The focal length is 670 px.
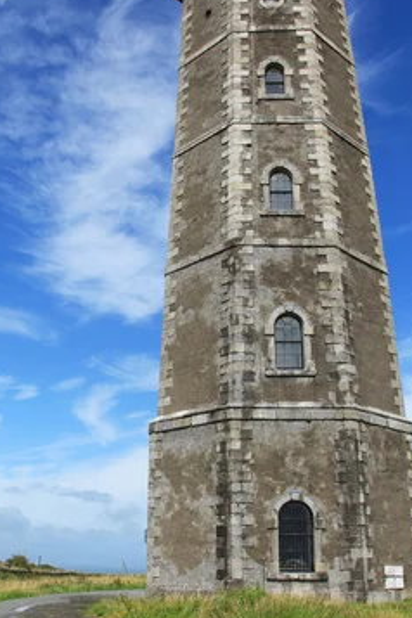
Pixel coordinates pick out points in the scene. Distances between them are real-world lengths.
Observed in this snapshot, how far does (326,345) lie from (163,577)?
698cm

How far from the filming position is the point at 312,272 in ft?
58.0

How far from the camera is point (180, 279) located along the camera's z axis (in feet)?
62.1

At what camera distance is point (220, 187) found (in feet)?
62.3

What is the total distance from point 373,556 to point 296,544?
1799 millimetres

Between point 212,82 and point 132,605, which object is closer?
point 132,605

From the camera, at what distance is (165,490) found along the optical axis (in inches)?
658

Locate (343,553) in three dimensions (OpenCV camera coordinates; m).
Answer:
(3.09, 5.49, 14.95)

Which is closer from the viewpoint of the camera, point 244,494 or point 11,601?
point 244,494

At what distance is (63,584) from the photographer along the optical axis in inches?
1060

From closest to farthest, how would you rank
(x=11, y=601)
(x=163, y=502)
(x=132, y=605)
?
(x=132, y=605)
(x=163, y=502)
(x=11, y=601)

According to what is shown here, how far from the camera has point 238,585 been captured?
14.5 metres

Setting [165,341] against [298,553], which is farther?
[165,341]

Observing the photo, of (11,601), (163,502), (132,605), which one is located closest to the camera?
(132,605)

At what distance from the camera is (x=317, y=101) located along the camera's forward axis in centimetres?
1979

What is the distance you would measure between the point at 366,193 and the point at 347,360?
597 centimetres

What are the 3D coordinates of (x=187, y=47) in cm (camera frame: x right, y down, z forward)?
(-63, -849, 2254)

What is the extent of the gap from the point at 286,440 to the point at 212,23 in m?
13.7

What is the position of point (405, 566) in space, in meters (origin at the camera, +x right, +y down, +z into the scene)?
(4.83, 6.24, 16.17)

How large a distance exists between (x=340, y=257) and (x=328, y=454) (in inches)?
206

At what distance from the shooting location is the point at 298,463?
15625mm

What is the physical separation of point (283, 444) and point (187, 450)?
2445 mm

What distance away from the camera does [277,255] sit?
58.3 feet
